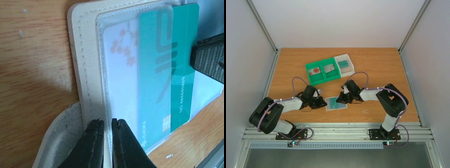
### how far ahead along the gripper direction is the teal card at (x=160, y=70)
I need it in inches. Digits only.
1.2

### Is the teal card at (x=160, y=70) within 2 inches of the gripper's line of approach?
Yes.

